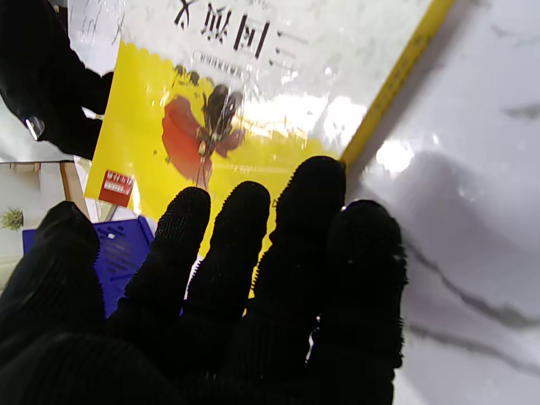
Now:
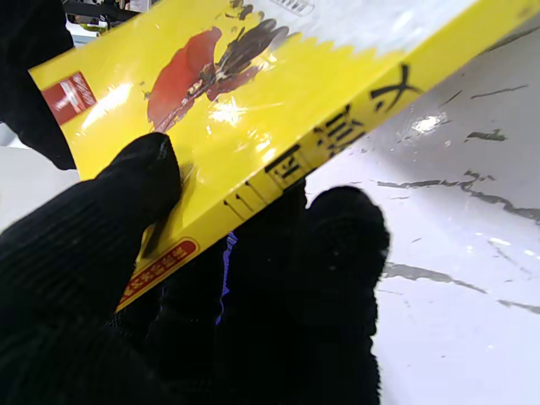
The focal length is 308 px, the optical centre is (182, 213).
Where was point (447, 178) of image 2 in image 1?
hidden
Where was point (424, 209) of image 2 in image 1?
hidden
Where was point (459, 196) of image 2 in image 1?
hidden
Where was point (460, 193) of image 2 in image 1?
hidden
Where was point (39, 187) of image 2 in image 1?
out of view
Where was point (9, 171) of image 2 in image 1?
out of view
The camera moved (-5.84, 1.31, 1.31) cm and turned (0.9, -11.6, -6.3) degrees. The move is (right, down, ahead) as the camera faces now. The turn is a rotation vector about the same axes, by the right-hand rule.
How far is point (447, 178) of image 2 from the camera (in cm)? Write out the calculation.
Match in image 1: hidden, so can't triangulate
Depth by eye ≈ 15.1 cm
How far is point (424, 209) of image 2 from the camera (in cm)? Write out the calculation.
Match in image 1: hidden, so can't triangulate
Depth by eye ≈ 16.2 cm
